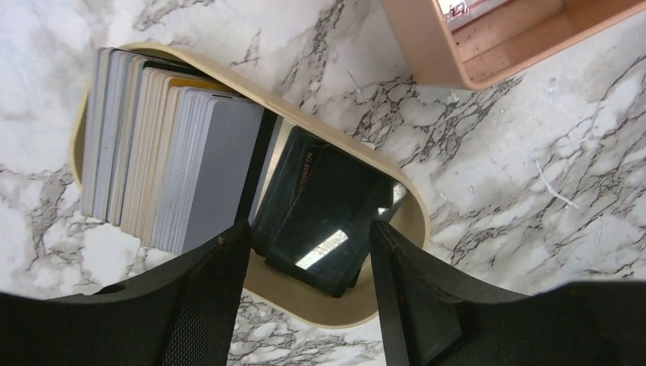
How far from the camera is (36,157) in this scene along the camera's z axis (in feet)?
0.725

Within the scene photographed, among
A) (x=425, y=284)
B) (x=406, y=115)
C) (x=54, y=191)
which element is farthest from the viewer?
(x=54, y=191)

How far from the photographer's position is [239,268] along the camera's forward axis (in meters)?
0.130

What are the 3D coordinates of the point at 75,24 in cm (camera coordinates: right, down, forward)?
(-14.8, -9.6, 19.3)

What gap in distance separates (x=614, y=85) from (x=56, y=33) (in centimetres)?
32.1

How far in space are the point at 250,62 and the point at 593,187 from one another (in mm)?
216

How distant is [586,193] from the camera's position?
0.196m

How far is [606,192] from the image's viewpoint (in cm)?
19.5

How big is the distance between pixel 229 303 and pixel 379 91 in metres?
0.137

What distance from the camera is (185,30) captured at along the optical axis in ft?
0.619

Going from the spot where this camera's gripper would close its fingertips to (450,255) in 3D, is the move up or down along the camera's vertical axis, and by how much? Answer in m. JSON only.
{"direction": "down", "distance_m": 0.026}

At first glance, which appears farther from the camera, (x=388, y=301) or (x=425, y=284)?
(x=388, y=301)

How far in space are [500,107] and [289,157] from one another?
0.403 feet

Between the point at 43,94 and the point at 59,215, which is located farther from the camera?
the point at 59,215

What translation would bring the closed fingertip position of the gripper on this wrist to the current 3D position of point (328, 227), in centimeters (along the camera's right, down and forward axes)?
(0.9, 0.5, 4.6)

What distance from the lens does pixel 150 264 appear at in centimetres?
23.8

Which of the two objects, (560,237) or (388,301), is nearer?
(388,301)

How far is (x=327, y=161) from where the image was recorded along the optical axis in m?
0.183

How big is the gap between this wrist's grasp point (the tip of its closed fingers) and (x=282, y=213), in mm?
54

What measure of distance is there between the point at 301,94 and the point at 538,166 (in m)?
0.147

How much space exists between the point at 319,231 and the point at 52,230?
19.9 cm

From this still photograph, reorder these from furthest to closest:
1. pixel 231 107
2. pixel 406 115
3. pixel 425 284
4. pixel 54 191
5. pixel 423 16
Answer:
pixel 54 191
pixel 406 115
pixel 231 107
pixel 423 16
pixel 425 284

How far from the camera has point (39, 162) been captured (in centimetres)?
22.2

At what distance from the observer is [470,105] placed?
187 millimetres

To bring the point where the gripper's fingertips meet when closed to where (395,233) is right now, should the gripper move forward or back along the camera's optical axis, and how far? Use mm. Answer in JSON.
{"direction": "back", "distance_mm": 24}

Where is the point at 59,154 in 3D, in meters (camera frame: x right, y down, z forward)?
(-0.179, -0.022, 0.219)

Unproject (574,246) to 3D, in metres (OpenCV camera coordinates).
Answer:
(0.158, 0.038, 0.207)
